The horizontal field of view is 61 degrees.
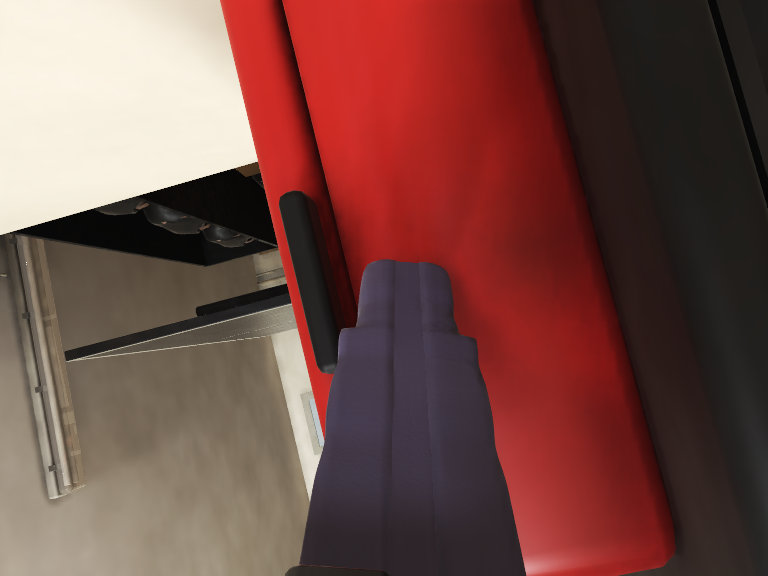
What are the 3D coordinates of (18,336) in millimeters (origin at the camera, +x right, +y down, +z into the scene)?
(-1601, 212, 2843)

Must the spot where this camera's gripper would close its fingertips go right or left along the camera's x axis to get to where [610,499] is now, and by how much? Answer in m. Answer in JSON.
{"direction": "right", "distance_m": 0.055}

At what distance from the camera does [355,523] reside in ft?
0.27

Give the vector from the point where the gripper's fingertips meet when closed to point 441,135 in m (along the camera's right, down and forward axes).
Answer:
(0.011, -0.043, 0.013)

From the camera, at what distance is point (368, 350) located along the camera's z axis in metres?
0.12

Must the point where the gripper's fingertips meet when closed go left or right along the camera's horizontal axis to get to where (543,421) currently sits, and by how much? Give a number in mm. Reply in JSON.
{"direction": "right", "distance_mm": 38}

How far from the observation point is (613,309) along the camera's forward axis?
0.18 m

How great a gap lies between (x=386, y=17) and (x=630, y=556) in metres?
0.16

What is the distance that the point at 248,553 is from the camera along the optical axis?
461.0 centimetres

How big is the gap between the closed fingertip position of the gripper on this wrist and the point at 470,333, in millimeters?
24

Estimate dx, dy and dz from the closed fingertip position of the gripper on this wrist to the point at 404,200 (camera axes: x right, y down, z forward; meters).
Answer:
(0.000, -0.025, 0.014)

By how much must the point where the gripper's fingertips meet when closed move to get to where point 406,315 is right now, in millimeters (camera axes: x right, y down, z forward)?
(-1, 5, -31)

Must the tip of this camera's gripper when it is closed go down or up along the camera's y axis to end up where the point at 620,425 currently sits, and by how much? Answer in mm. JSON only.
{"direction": "down", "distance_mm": 36}

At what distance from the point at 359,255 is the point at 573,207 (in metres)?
0.06

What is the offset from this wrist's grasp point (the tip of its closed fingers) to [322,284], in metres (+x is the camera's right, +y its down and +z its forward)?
(-0.021, -0.002, 0.002)

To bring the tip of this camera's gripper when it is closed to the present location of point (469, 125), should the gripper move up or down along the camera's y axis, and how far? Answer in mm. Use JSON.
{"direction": "up", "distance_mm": 46}

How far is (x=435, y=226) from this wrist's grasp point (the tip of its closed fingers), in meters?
0.02

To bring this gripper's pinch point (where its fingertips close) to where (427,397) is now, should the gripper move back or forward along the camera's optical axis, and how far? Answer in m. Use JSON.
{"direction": "back", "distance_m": 0.058}

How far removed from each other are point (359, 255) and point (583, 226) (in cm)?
6.2

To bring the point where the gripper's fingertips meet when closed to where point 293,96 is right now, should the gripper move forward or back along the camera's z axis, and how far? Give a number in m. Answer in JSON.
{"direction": "forward", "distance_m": 0.022}
